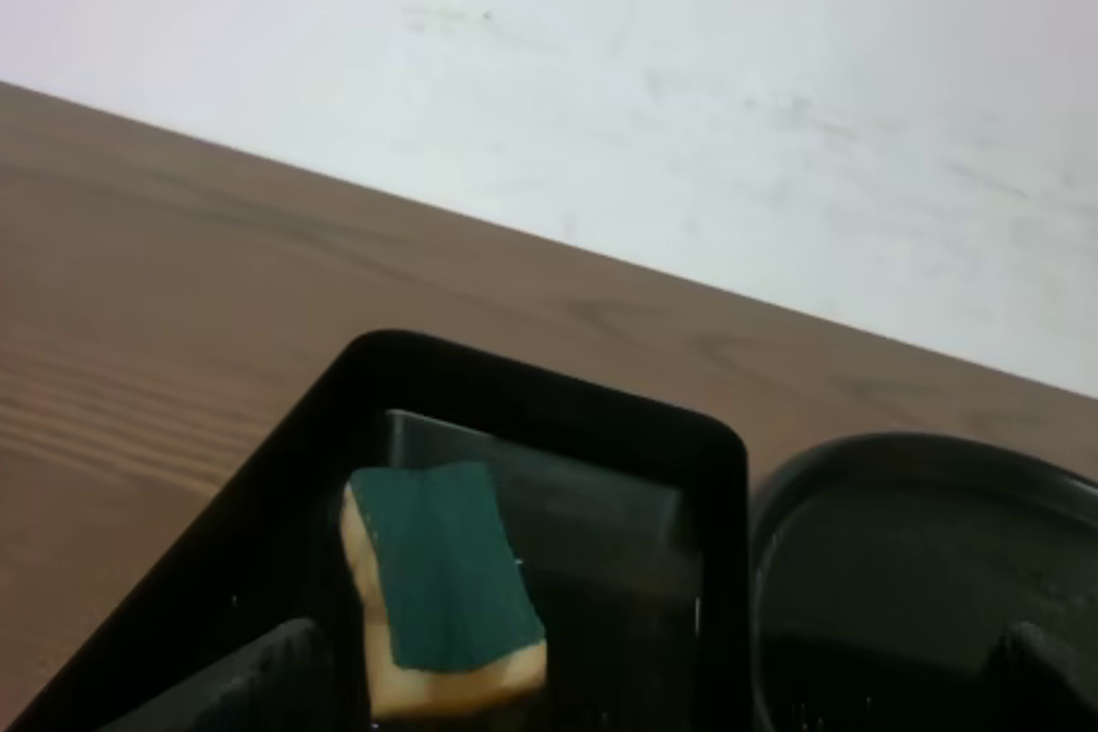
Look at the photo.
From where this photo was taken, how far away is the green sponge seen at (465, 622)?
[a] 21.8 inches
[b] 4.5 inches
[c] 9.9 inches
c

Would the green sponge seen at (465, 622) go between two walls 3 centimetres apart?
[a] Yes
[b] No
b

